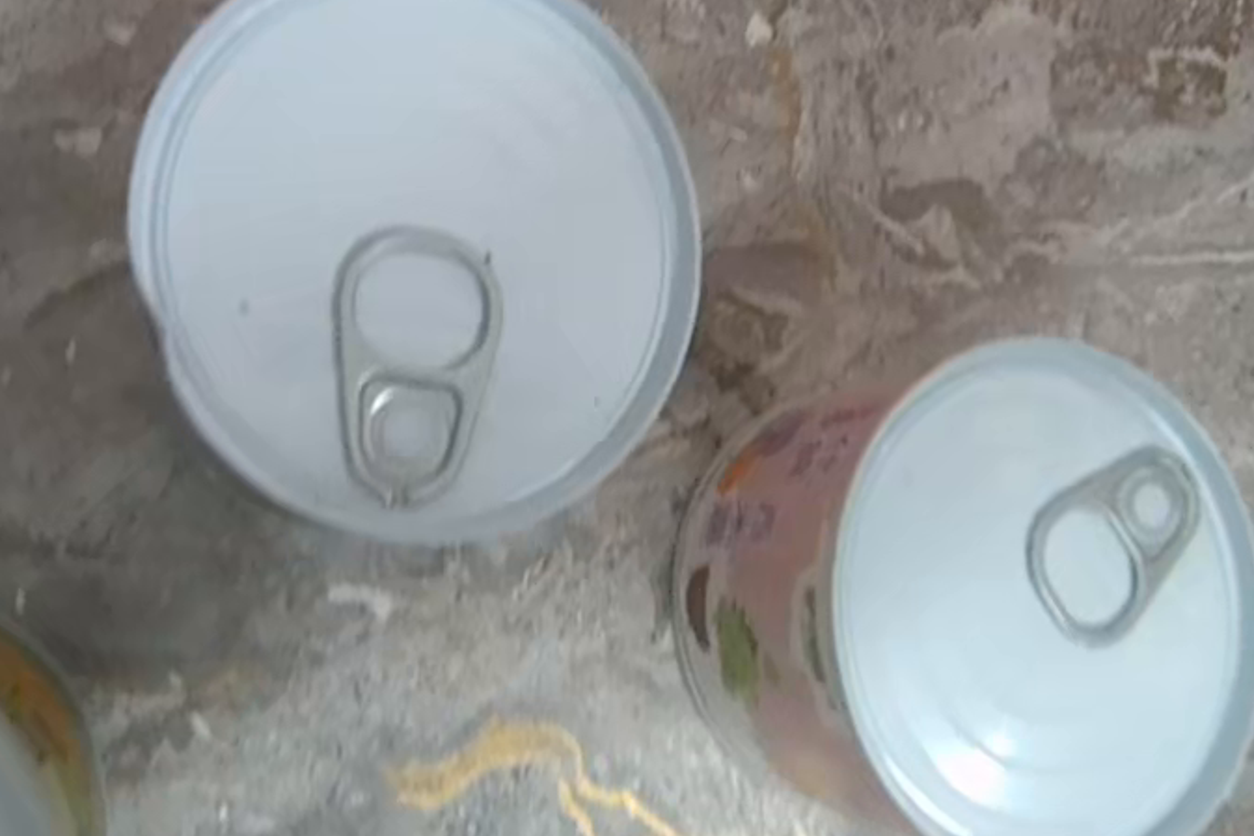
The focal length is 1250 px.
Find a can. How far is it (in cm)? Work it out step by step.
Position in the image: (971, 620)
Edges: (876, 822), (1099, 353)
Size in pixels = √((1099 - 876)² + (822 - 353)²) = 519 px
Real size ≈ 7.4 cm
Depth = focal length × real size / size in pixels = 1250 × 7.4 / 519 = 17.8 cm
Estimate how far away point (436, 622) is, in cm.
21.8
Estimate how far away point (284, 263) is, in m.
0.16
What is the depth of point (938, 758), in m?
0.18
